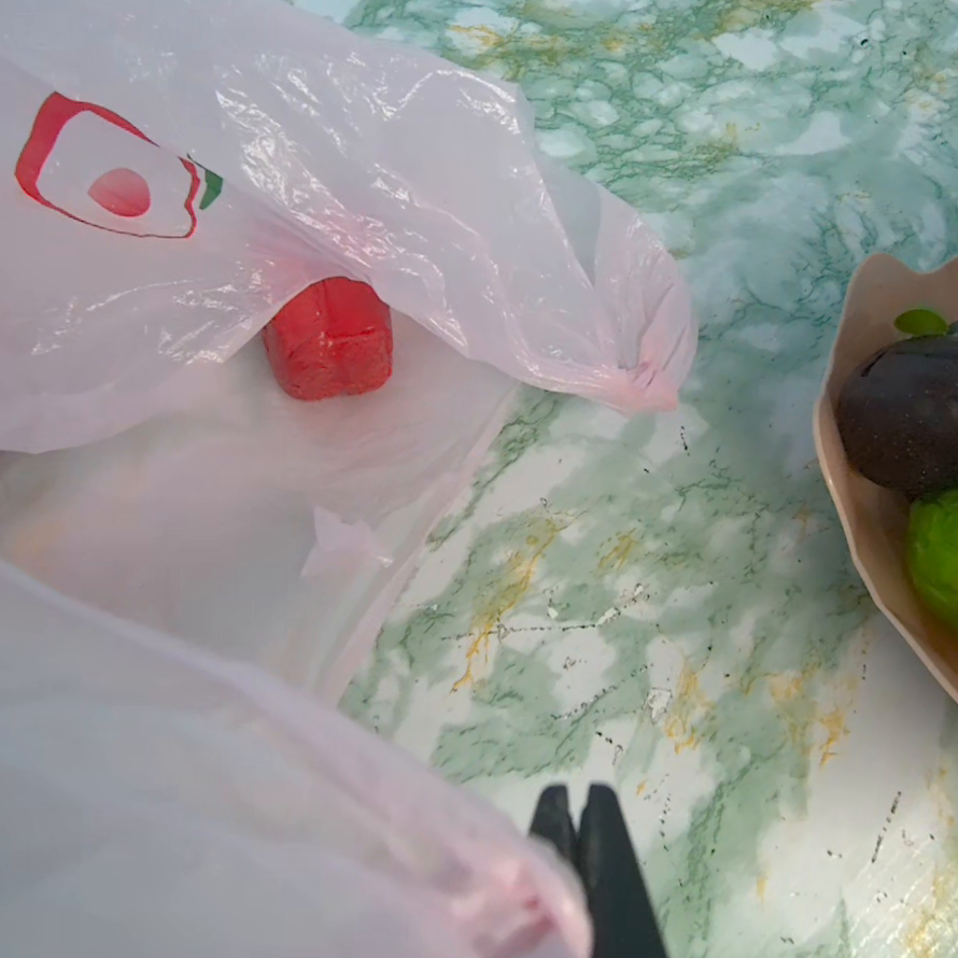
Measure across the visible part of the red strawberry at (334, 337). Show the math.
Real size ~ 5.1 cm
Endpoints: (264, 347), (390, 330)
Size in the image = sqrt((390 - 264)**2 + (347 - 330)**2) = 127 px
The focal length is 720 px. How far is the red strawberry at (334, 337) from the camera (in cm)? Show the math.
Depth = focal length * real size / size in the image = 720 * 5.1 / 127 = 28.9 cm
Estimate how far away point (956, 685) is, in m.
0.23
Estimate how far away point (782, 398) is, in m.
0.36
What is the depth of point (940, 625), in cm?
28.2
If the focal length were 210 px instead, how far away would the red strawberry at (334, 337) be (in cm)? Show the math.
Depth = focal length * real size / size in the image = 210 * 5.1 / 127 = 8.4 cm
